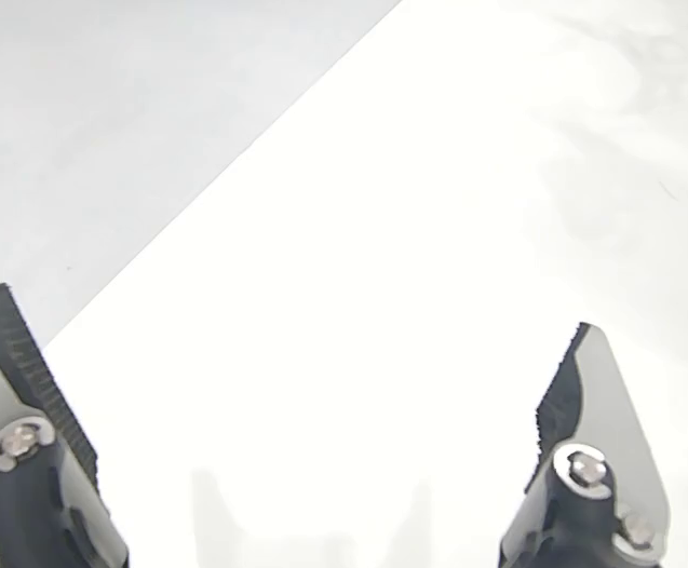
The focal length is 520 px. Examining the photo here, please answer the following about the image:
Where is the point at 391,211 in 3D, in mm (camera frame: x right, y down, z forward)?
(34, -53, 385)

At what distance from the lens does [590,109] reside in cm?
47.4

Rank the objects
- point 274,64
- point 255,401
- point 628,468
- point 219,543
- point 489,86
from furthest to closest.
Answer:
1. point 274,64
2. point 489,86
3. point 255,401
4. point 219,543
5. point 628,468

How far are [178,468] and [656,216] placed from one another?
39.8cm

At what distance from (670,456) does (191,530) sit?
0.29 meters

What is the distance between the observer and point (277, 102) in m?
1.33

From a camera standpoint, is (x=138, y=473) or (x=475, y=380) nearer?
(x=138, y=473)

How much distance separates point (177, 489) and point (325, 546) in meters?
0.08

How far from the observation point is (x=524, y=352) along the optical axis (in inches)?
13.43

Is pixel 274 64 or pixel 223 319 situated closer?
pixel 223 319

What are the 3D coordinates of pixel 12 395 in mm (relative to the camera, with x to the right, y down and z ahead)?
(-56, 19, 82)

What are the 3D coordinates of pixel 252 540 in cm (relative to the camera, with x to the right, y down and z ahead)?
(-4.7, 13.2, 25.7)

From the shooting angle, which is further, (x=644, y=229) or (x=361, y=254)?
(x=644, y=229)

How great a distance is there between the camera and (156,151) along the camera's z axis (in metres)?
1.21

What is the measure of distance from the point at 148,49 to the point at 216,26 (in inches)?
8.23

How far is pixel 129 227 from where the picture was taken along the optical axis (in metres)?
1.09

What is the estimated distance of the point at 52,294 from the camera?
0.98m

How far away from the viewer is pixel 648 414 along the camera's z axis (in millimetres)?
331

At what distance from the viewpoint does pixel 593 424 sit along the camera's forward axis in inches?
3.91

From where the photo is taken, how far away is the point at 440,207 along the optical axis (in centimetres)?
39.4

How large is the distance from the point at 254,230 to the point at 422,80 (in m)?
0.22

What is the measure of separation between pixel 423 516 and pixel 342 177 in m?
0.24

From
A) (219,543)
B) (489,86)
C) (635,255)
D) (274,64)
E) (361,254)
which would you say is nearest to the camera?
(219,543)
